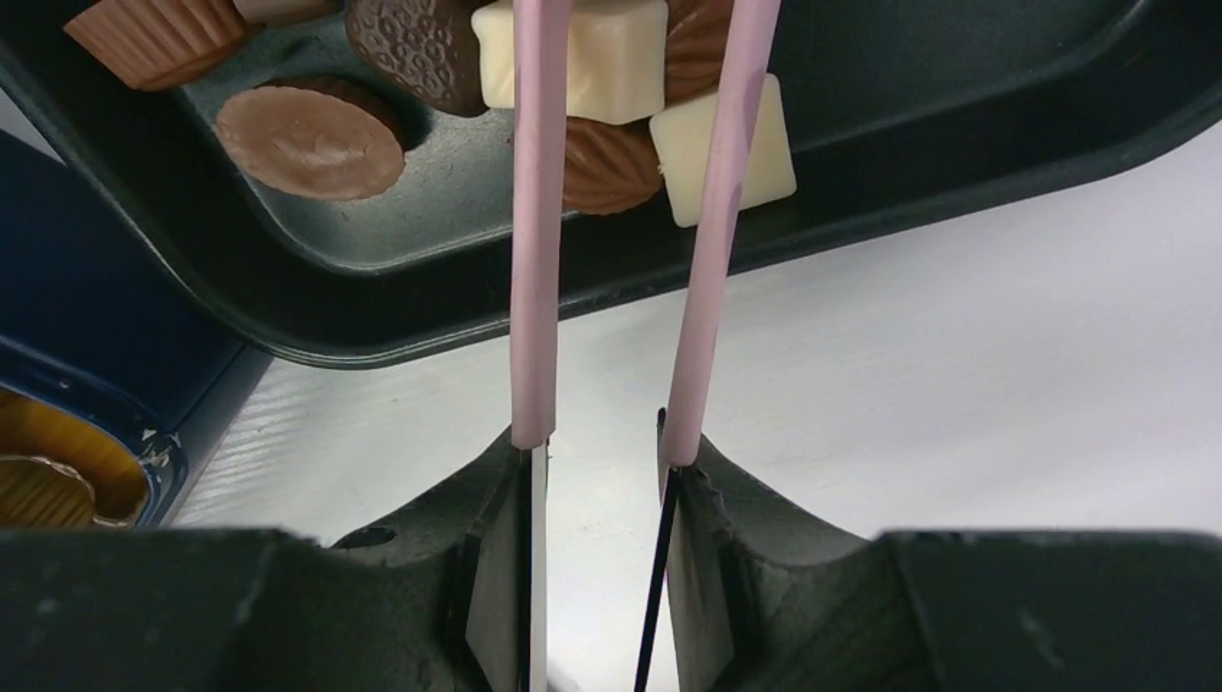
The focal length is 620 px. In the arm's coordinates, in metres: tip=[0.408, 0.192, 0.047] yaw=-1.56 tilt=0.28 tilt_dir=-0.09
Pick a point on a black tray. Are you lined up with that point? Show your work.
Black tray: pixel (969, 104)
Going straight down, the gripper lands at: (598, 328)
Gap right in the picture ≈ 0.086 m
Gap up in the picture ≈ 0.063 m
Picture right, in the arm's axes = (cos(yaw), sin(yaw)) = (cos(-1.56), sin(-1.56)) = (0.011, -1.000)
Picture up, in the arm's axes = (-sin(yaw), cos(yaw)) = (1.000, 0.011)
Move = gap right · picture right + gap up · picture up = 0.086 · (0.011, -1.000) + 0.063 · (1.000, 0.011) = (0.064, -0.085) m
New position = tip + move = (0.408, 0.192) + (0.064, -0.085) = (0.472, 0.107) m
Length of the move = √(0.064² + (-0.085)²) = 0.106 m
Lined up (within 0.02 m)? 0.106 ≥ 0.02, so no
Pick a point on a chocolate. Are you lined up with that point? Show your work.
Chocolate: pixel (409, 35)
Going straight down, the gripper lands at: (598, 328)
Gap right in the picture ≈ -0.036 m
Gap up in the picture ≈ 0.080 m
Picture right, in the arm's axes = (cos(yaw), sin(yaw)) = (cos(-1.56), sin(-1.56)) = (0.011, -1.000)
Picture up, in the arm's axes = (-sin(yaw), cos(yaw)) = (1.000, 0.011)
Move = gap right · picture right + gap up · picture up = -0.036 · (0.011, -1.000) + 0.080 · (1.000, 0.011) = (0.080, 0.037) m
New position = tip + move = (0.408, 0.192) + (0.080, 0.037) = (0.488, 0.229) m
Length of the move = √(0.080² + 0.037²) = 0.088 m
Lined up (within 0.02 m)? 0.088 ≥ 0.02, so no
